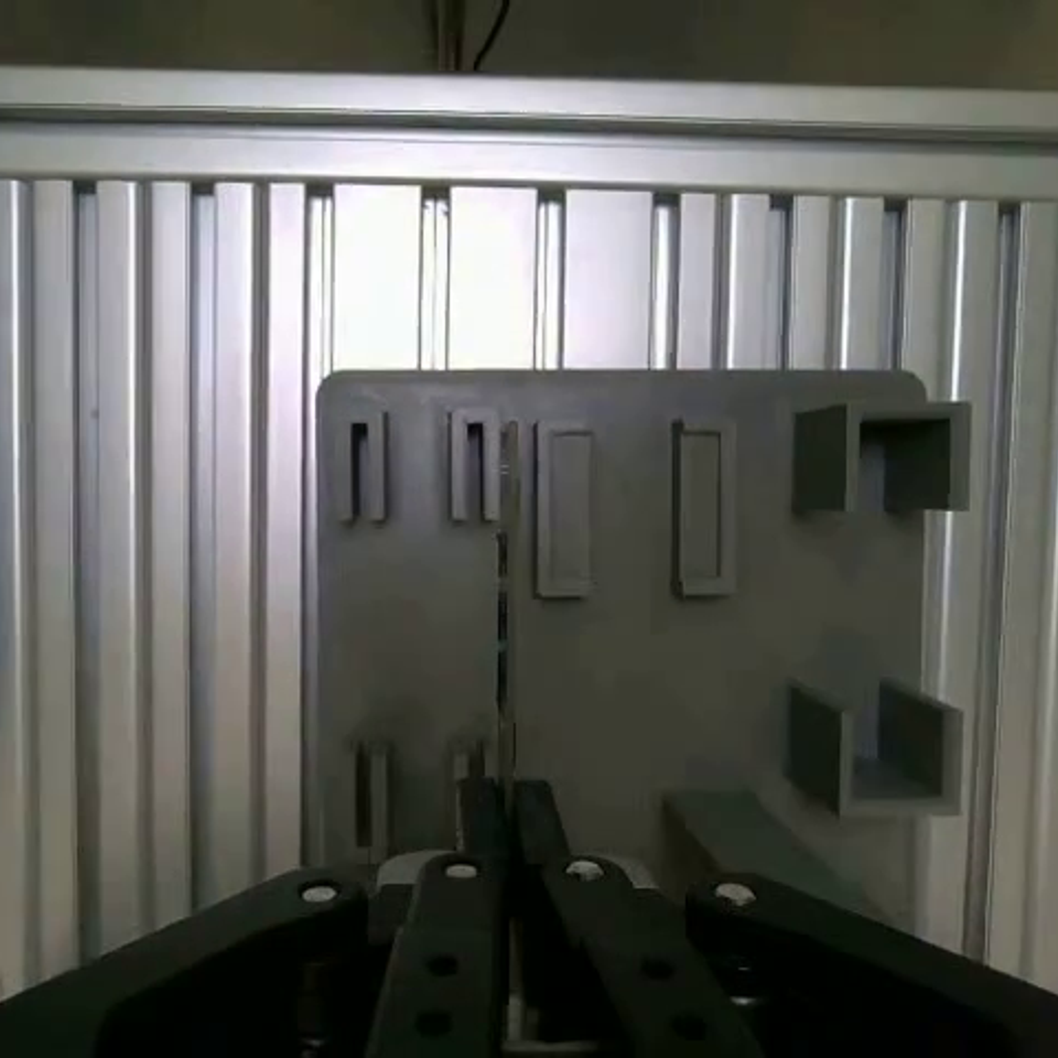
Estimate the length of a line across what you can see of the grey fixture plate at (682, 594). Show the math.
Actual size: about 20.6 cm
Opposite edges: (321, 630), (918, 645)
Size in pixels = sqrt((918 - 321)^2 + (645 - 630)^2) = 597 px
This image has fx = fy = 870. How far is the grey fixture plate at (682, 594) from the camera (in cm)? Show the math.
Depth = focal length * actual size / size in pixels = 870 * 20.6 / 597 = 30.0 cm
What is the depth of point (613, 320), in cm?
29.8
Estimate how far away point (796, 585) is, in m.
0.29
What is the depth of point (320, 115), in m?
0.29
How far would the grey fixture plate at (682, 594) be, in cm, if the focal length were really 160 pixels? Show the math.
Depth = focal length * actual size / size in pixels = 160 * 20.6 / 597 = 5.5 cm
